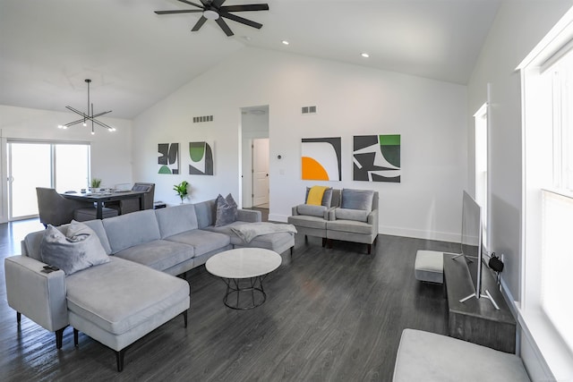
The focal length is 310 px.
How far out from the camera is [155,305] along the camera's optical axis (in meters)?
2.31

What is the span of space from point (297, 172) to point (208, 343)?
16.2 ft

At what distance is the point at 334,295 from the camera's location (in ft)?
11.1

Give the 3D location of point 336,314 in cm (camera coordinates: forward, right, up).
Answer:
(297, 48, -119)

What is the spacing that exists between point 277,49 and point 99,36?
3480 millimetres

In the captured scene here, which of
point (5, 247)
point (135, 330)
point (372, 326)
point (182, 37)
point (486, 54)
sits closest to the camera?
point (135, 330)

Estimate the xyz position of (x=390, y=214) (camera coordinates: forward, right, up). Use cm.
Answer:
(609, 206, -46)

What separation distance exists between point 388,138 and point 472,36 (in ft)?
8.74

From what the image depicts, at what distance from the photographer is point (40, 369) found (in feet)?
7.06

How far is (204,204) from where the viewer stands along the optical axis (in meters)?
4.77

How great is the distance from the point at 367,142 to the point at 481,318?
4.50 meters

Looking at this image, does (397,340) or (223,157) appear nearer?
(397,340)

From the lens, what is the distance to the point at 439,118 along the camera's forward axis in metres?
5.56

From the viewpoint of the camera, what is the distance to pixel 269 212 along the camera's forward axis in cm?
753

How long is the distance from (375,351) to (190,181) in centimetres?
743

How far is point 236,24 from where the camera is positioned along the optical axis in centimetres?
600

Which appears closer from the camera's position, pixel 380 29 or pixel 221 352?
pixel 221 352

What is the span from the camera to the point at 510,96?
224 centimetres

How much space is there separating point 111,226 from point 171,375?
6.49ft

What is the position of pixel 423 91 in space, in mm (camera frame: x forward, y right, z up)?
(5641, 2512, 1817)

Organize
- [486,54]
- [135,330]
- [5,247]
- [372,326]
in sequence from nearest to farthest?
[135,330] < [372,326] < [486,54] < [5,247]

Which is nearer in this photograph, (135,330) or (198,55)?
(135,330)

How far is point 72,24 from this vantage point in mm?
5121
